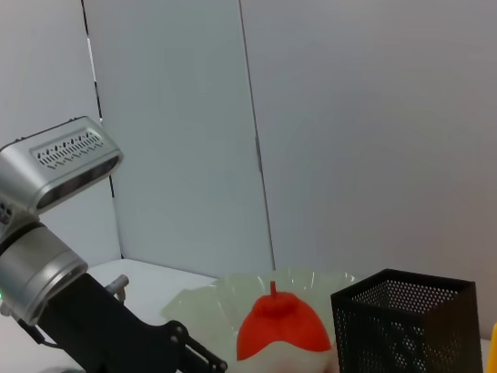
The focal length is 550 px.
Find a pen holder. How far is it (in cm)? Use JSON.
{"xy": [402, 322], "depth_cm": 34.9}
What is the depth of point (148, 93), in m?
0.888
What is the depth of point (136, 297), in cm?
79.7
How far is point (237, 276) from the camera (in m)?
0.648
